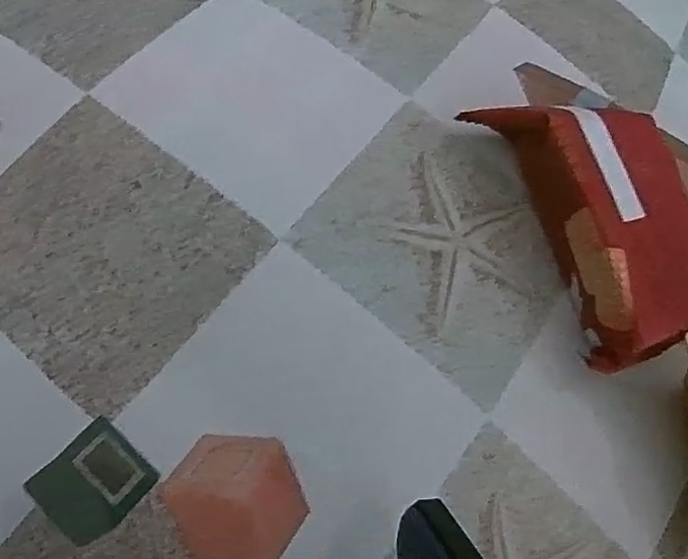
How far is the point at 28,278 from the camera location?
13.1cm

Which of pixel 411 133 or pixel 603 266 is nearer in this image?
pixel 603 266

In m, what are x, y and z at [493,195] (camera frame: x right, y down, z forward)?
(0.042, -0.023, 0.169)

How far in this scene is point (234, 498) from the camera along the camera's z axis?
125mm

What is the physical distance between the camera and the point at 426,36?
0.608 ft

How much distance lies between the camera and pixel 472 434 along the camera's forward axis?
5.64 inches

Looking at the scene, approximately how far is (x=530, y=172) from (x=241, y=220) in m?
0.08

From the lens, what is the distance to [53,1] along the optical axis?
162 mm

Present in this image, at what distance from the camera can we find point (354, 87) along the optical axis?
171mm

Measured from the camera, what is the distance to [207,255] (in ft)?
0.47

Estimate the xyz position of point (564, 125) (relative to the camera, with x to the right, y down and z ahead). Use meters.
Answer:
(0.058, -0.040, 0.151)

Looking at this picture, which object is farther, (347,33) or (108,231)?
(347,33)

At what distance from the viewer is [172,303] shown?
137 mm

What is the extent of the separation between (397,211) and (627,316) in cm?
6.3

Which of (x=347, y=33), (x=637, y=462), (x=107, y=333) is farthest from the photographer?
(x=347, y=33)

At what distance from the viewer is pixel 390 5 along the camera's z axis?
0.614 feet

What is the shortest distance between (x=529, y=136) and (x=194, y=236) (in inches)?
3.62

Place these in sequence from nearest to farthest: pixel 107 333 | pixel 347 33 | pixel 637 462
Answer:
pixel 107 333
pixel 637 462
pixel 347 33

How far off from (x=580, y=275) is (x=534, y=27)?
0.10 meters

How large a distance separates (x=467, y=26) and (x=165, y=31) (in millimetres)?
96

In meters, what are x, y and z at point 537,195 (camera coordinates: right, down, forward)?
(0.055, -0.024, 0.168)

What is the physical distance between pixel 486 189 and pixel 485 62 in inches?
1.87
